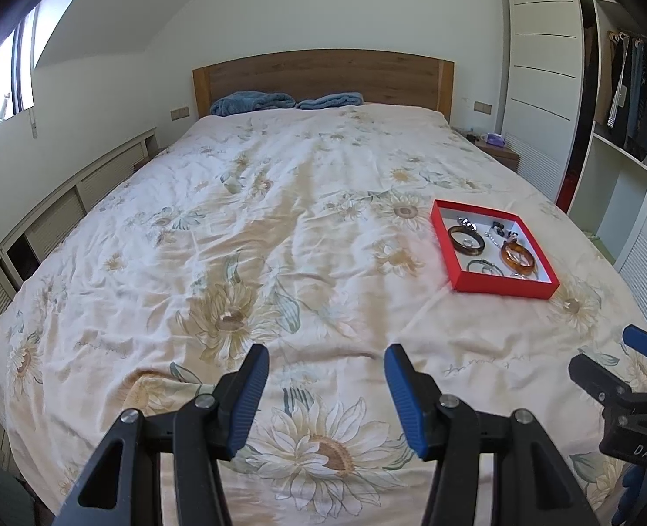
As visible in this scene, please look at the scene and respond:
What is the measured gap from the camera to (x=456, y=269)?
1.129ft

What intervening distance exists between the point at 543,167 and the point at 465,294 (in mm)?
1693

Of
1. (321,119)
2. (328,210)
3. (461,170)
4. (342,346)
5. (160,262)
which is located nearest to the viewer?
(342,346)

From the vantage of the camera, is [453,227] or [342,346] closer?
[342,346]

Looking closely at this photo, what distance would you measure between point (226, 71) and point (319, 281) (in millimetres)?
1894

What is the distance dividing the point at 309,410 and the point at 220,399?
183 mm

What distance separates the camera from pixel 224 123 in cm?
129.4

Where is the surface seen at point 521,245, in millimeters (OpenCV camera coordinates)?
(382, -40, 415)

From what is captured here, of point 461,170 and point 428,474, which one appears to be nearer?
point 428,474

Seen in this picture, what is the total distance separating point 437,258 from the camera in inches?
16.20

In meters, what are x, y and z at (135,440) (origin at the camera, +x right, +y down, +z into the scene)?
(-0.055, 0.050, 0.050)

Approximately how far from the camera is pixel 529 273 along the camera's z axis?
37.5 cm

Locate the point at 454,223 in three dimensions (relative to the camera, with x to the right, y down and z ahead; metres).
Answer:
(0.259, -0.081, 0.483)

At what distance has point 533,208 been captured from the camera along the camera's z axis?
0.532 metres

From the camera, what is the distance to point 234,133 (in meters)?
1.212

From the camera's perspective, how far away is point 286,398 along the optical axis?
0.795 ft

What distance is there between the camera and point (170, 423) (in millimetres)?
65

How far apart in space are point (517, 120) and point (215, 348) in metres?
2.279

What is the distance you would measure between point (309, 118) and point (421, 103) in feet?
3.124

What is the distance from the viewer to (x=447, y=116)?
1634mm

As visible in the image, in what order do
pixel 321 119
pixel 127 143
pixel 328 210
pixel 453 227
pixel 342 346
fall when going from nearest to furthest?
pixel 342 346
pixel 453 227
pixel 328 210
pixel 321 119
pixel 127 143

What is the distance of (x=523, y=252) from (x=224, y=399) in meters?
0.544

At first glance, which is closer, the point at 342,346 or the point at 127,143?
the point at 342,346
